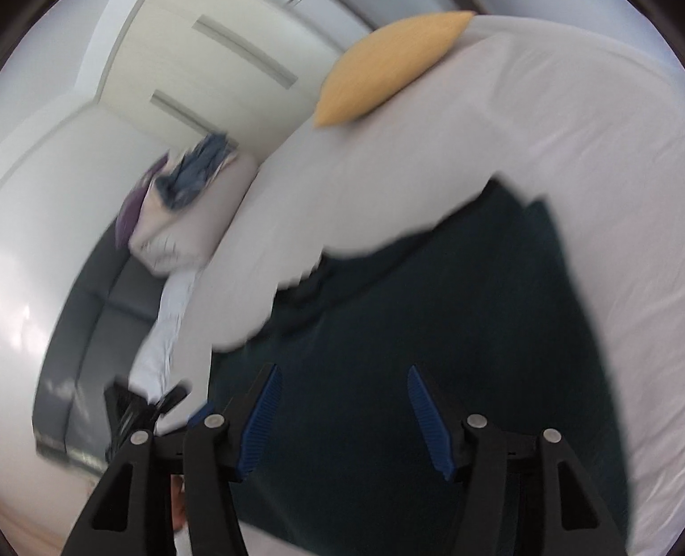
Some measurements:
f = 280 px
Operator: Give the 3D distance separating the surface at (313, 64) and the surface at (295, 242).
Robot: Around 187.4cm
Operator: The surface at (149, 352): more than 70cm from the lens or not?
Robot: Yep
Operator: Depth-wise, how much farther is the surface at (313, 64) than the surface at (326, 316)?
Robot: Around 129.5cm
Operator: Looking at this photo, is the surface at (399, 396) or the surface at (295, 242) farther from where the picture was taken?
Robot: The surface at (295, 242)
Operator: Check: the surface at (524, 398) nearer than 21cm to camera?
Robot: Yep
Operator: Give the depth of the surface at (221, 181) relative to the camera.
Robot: Around 113.1cm
